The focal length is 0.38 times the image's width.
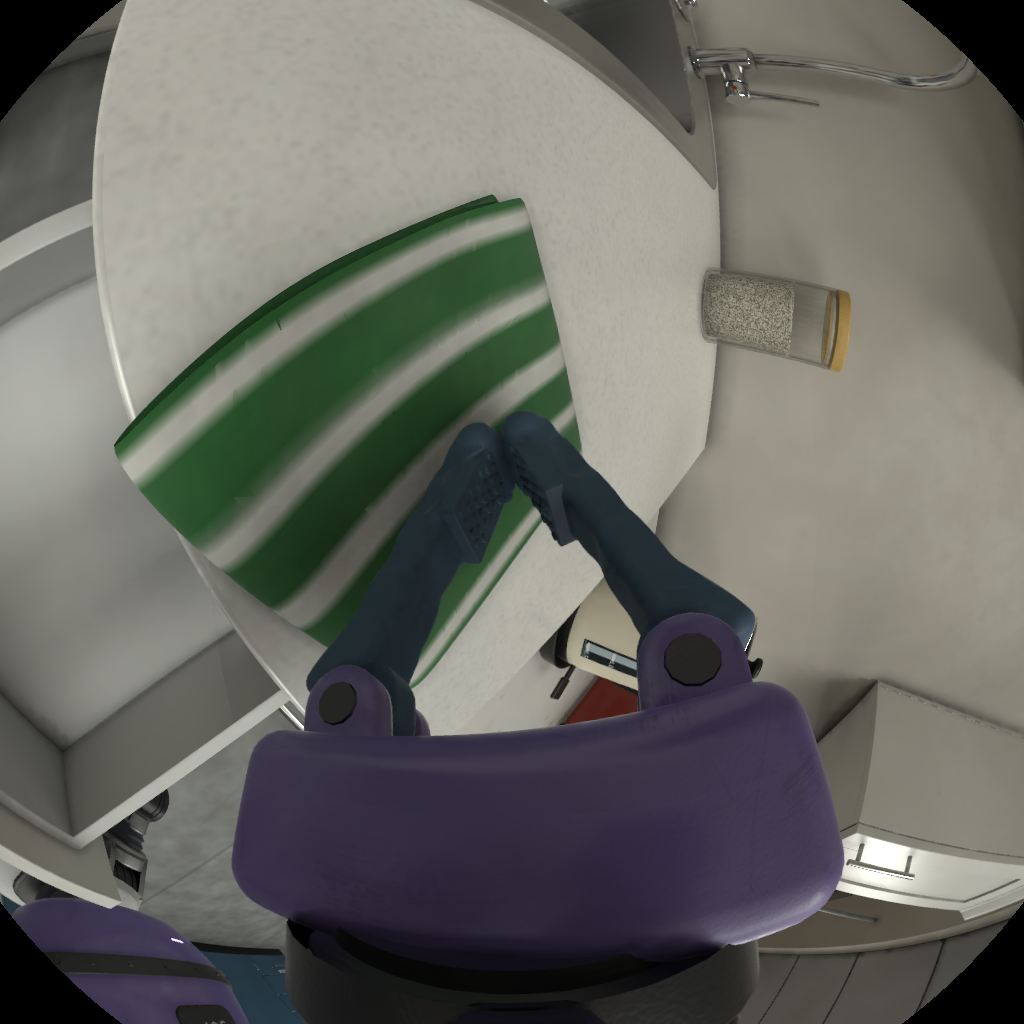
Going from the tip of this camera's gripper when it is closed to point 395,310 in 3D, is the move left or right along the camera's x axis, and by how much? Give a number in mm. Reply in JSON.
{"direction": "left", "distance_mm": 34}

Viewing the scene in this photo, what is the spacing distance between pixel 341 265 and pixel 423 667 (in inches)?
6.20

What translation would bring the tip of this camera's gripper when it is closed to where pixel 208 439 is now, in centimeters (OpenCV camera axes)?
(-7.0, 0.4, -6.3)

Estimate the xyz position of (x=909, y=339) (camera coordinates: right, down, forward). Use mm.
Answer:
(527, -229, 280)

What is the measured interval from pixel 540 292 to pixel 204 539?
0.486 ft

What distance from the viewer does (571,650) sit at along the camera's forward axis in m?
0.412

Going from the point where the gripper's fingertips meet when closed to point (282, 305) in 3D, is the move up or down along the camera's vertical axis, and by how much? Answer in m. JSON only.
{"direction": "up", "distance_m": 0.030}

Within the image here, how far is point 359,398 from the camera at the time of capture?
10.6cm

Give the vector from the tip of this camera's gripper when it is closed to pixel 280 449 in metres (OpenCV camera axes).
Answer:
(-0.060, 0.005, -0.045)

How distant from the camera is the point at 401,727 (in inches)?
2.68

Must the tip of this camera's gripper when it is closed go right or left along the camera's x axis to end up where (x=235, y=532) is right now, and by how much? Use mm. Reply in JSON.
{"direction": "left", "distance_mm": 71}

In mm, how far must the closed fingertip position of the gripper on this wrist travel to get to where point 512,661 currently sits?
175

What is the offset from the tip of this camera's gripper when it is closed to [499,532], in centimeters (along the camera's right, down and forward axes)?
(-0.4, 3.1, 4.7)

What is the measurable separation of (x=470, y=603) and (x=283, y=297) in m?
0.145

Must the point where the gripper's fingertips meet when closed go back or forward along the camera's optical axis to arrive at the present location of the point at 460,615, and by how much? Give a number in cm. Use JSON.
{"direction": "forward", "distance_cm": 3.8}

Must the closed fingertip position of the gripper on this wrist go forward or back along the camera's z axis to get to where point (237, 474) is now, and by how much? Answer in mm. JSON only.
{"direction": "back", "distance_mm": 54}

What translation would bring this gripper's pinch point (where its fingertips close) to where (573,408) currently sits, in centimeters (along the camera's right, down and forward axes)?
(3.3, -3.2, 6.2)

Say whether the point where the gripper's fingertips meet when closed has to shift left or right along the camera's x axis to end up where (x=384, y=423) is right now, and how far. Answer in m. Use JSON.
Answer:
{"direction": "left", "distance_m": 0.039}

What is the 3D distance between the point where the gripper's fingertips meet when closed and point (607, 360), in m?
0.139

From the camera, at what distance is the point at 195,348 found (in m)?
0.069
